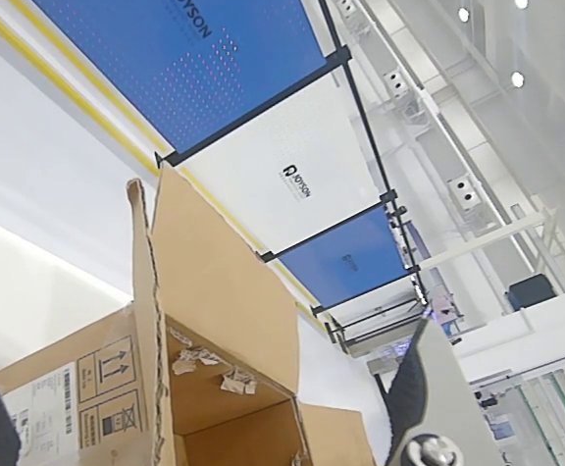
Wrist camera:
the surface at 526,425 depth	6.70m.
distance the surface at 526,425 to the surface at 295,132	5.96m.
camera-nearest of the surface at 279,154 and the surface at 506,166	The surface at 279,154.
